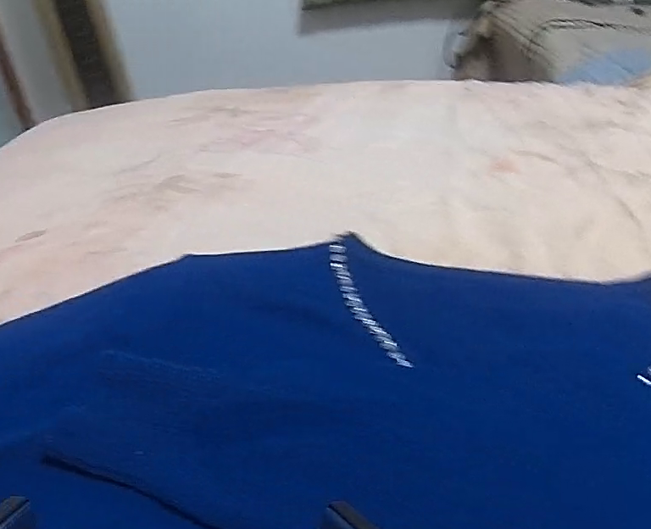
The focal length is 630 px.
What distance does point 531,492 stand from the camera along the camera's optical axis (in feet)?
0.704

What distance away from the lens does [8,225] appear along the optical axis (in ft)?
1.595

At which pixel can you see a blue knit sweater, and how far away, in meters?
(364, 404), 0.264 meters

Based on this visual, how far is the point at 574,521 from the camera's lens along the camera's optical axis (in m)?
0.201

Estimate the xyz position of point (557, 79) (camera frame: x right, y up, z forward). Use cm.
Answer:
(33.9, 26.9, 84.0)

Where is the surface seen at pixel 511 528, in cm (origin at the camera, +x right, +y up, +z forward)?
(6.9, -8.8, 20.2)

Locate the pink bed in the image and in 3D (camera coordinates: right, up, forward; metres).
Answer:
(279,167), at (-0.035, 0.076, 0.494)

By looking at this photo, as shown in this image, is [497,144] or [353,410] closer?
[353,410]

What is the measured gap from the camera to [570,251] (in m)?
0.352

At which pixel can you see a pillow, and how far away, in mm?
[601,31], 912 mm

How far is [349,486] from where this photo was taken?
0.226 m

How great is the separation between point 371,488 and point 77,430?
5.20 inches

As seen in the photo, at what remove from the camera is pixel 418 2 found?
1281 millimetres

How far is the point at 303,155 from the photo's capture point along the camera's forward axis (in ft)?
1.674

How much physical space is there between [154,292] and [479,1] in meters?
1.168

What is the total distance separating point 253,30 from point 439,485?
1.275 m

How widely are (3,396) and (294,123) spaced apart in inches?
15.04

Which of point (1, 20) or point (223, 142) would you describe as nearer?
point (223, 142)

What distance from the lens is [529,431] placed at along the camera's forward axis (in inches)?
9.46

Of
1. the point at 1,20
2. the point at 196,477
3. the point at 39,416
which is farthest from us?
the point at 1,20
